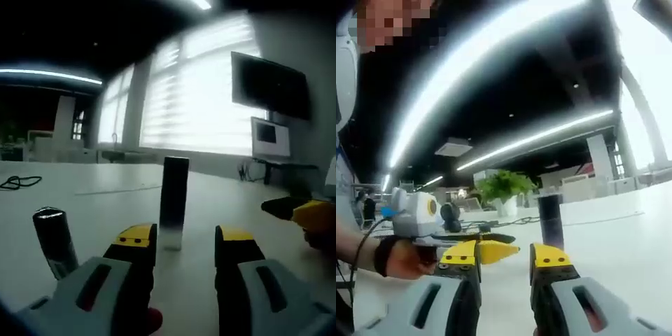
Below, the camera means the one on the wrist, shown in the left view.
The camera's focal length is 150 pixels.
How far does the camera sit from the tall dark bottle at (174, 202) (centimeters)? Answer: 17cm
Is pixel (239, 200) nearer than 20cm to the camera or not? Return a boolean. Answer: false
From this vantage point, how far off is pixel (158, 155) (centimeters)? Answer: 197cm
